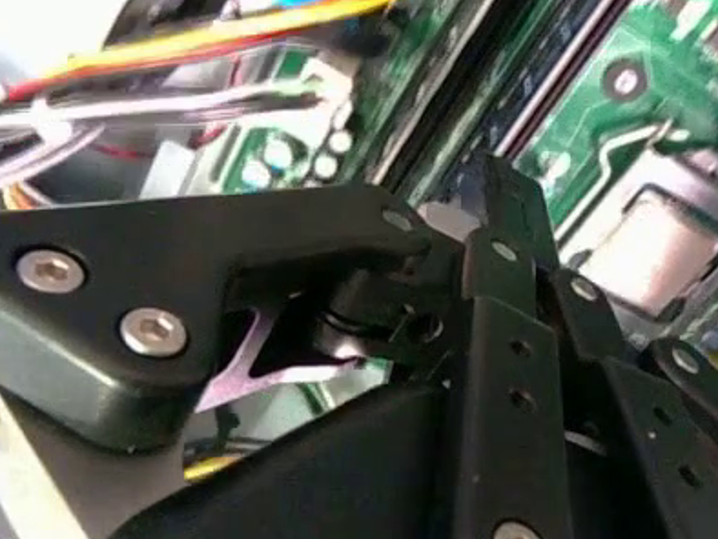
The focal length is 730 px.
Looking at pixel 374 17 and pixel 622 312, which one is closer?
pixel 374 17

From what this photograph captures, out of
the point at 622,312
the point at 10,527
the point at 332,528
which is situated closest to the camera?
the point at 332,528

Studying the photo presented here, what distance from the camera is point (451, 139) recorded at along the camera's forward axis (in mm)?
197

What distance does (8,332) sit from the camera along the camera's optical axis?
0.242ft

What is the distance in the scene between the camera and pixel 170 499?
0.220 ft

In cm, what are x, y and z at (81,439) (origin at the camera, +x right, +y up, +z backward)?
(-2.8, -1.7, -7.7)

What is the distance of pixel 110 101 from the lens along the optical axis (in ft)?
0.497

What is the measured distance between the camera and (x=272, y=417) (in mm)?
286

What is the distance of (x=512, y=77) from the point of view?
18.4 centimetres

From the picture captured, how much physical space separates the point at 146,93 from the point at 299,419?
162 millimetres

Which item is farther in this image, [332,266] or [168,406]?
[332,266]

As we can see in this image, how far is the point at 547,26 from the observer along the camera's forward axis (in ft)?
0.573

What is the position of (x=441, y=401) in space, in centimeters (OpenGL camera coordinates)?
(1.0, -1.6, -8.9)

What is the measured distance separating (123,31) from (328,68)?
4.7 centimetres

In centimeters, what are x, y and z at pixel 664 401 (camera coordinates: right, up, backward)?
(4.2, -1.8, -9.6)

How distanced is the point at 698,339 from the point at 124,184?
189 millimetres

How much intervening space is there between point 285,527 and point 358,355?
1.97 inches

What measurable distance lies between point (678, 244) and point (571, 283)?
3.44 inches

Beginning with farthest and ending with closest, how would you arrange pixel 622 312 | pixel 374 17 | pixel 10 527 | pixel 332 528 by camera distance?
1. pixel 622 312
2. pixel 374 17
3. pixel 10 527
4. pixel 332 528

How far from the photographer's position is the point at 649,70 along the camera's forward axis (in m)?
0.178

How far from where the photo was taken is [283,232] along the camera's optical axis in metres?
0.104

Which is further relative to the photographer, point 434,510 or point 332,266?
point 332,266
